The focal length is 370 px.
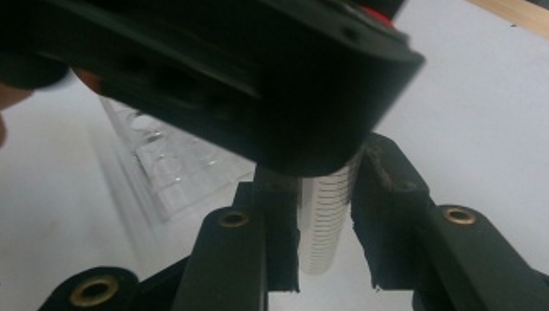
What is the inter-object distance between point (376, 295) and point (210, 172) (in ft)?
0.414

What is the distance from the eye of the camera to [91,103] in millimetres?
320

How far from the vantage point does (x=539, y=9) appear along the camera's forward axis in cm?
42.7

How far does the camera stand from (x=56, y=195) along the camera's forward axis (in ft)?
0.841

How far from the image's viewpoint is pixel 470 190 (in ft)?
0.776

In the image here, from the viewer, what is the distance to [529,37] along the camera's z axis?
13.90 inches

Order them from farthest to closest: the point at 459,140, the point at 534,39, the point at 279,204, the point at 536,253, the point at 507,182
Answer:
the point at 534,39
the point at 459,140
the point at 507,182
the point at 536,253
the point at 279,204

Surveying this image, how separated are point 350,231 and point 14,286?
7.77 inches

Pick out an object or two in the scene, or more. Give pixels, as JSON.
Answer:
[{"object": "clear tube", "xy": [324, 217]}]

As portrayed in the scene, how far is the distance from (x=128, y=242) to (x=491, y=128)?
272 millimetres

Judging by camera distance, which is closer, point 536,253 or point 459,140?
point 536,253

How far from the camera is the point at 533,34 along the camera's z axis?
356 mm

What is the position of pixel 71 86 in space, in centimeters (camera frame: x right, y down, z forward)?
(-18.0, -6.1, 33.7)

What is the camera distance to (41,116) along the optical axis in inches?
12.26

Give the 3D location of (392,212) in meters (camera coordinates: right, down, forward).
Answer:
(0.028, 0.014, 0.085)

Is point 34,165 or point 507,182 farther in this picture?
point 34,165

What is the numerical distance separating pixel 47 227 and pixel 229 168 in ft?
0.394

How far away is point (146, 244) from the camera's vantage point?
0.227m
